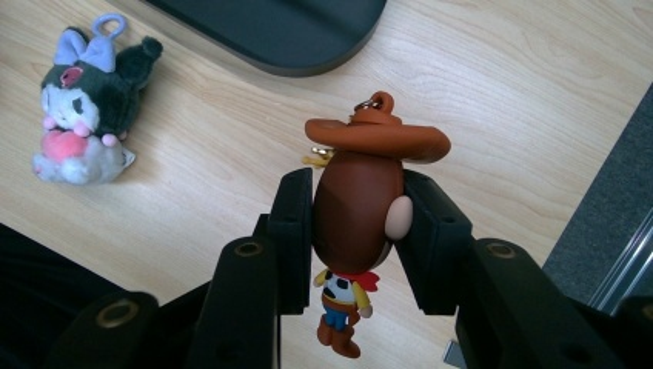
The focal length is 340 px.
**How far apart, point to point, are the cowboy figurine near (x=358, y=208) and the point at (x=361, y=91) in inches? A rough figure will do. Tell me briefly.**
It's about 8 in.

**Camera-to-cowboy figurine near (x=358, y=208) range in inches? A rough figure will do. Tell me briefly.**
I'd estimate 4 in.

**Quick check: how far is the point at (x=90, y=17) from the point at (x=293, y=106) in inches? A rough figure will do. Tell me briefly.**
Straight line: 8 in.

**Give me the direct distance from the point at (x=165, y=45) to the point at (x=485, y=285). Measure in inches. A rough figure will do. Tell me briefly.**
roughly 12 in

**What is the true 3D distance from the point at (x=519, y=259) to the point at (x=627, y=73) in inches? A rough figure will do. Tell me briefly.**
The distance is about 13 in.

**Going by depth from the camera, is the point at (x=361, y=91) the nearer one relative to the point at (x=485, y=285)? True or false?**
False

